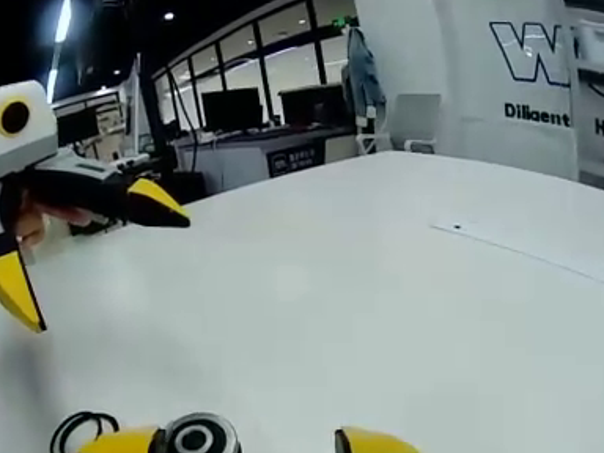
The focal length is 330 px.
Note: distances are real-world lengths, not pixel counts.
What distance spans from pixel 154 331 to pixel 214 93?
2.512 meters

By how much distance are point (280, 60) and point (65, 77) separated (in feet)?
9.853

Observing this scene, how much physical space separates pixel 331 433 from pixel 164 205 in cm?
17.1

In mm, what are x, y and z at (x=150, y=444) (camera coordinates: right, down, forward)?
(-44, 66, 77)

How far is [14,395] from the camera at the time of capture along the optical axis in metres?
0.165

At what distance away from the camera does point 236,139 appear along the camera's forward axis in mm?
2290

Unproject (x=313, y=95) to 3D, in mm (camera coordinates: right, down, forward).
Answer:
(140, -1159, 2797)

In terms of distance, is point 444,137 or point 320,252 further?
point 444,137

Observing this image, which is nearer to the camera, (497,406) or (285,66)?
(497,406)

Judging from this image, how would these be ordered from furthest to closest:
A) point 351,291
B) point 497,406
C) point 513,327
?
1. point 351,291
2. point 513,327
3. point 497,406

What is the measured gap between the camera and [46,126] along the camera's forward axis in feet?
0.599

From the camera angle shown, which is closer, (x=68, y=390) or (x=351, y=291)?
(x=68, y=390)

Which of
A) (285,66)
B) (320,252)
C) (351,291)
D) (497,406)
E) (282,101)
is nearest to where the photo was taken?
(497,406)

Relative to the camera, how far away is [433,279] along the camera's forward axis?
30.0 cm

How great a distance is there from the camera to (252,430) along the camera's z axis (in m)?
0.157

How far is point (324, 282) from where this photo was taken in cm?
31.2

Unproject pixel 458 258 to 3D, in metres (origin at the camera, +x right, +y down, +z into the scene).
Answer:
(0.172, 0.029, 0.335)

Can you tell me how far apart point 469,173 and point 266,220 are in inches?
21.04

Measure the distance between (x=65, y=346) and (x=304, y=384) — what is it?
0.218 metres

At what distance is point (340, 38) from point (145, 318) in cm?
359.3

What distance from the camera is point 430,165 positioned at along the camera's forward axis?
2.731 feet

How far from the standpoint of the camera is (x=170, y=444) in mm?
128

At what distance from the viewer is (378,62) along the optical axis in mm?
2354
